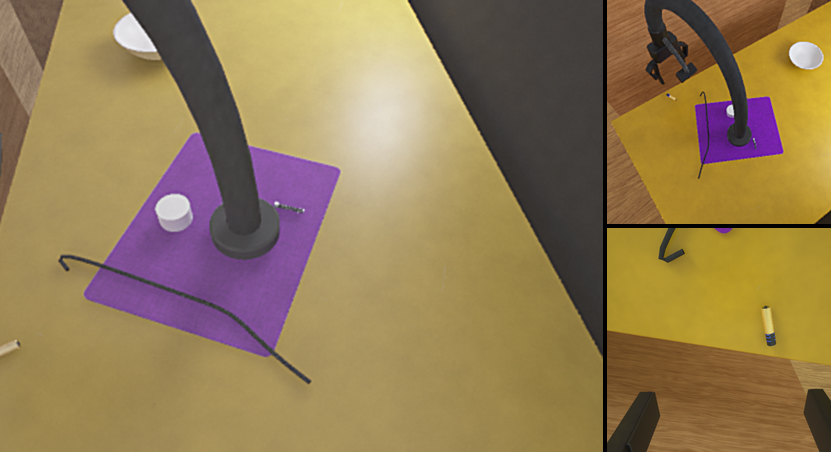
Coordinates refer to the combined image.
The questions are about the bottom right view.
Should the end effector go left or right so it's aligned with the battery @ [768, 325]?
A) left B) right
B)
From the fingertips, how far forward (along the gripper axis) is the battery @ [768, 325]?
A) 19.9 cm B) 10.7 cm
B)
